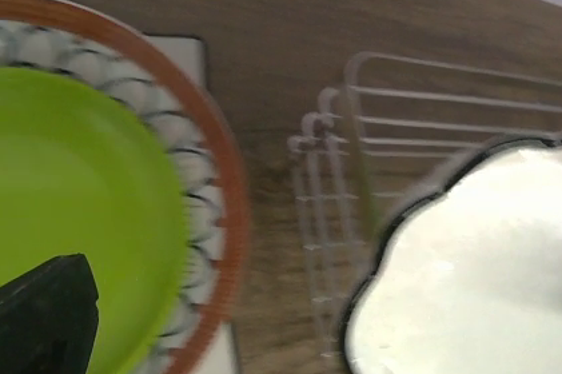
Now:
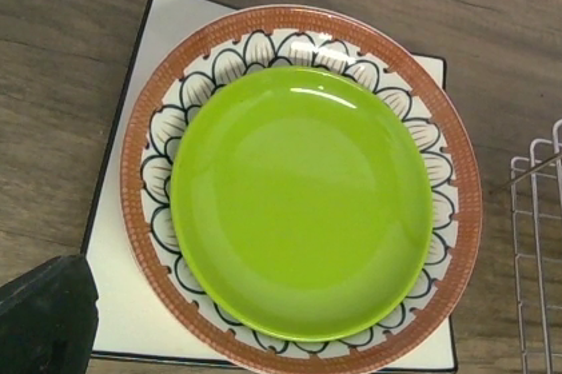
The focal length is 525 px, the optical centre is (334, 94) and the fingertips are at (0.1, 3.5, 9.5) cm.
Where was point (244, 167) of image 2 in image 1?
out of view
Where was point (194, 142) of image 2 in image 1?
out of view
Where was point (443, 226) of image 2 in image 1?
[205, 237]
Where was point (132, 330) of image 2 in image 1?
out of view
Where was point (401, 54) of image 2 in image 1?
[129, 36]
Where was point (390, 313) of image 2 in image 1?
[136, 364]
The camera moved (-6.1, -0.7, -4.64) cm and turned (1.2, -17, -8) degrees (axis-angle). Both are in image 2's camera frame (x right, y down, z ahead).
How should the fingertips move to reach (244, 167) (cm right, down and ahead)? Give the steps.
Same point in image 1: out of view, so can't triangulate
Depth: about 29.0 cm
Right of the camera = (x - centre x) * depth / focal length = (244 - 334) * 29.0 / 525 = -5.0 cm
Down from the camera = (y - centre y) * depth / focal length = (167 - 94) * 29.0 / 525 = 4.0 cm
Offset = (right, down, depth) - fingertips = (-5.0, 4.0, 29.0) - (0.1, 3.5, 9.5) = (-5.1, 0.5, 19.5) cm
Would the fingertips close on that exact spot? no
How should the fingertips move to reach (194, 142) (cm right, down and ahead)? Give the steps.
Same point in image 1: out of view, so can't triangulate
Depth: about 27.4 cm
Right of the camera = (x - centre x) * depth / focal length = (194 - 334) * 27.4 / 525 = -7.3 cm
Down from the camera = (y - centre y) * depth / focal length = (142 - 94) * 27.4 / 525 = 2.5 cm
Offset = (right, down, depth) - fingertips = (-7.3, 2.5, 27.4) - (0.1, 3.5, 9.5) = (-7.4, -1.0, 17.9) cm
Would the fingertips close on that exact spot? no
